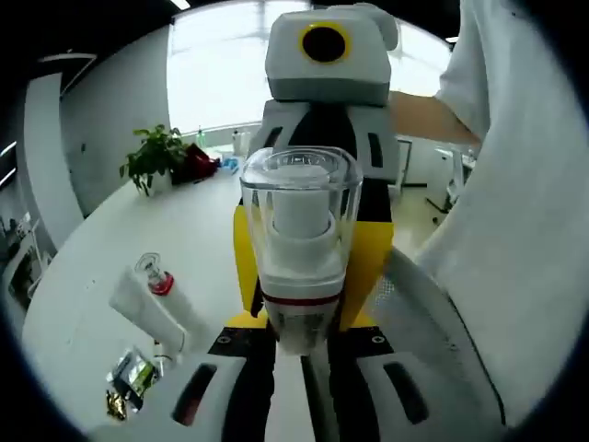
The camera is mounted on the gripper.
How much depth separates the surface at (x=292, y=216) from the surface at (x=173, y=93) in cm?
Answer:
158.1 cm
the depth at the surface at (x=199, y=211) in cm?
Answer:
63.2 cm
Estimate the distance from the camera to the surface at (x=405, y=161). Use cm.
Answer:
214.9 cm
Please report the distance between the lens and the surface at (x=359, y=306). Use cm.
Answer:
7.3 cm
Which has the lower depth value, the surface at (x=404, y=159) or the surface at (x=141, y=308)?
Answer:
The surface at (x=141, y=308)
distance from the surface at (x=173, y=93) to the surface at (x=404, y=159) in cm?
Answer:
302.4 cm
